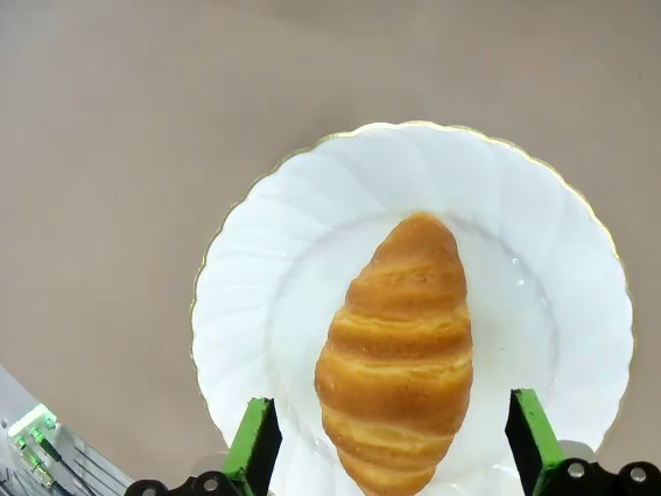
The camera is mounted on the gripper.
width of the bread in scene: 0.065m
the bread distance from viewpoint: 0.163m
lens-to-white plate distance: 0.175m
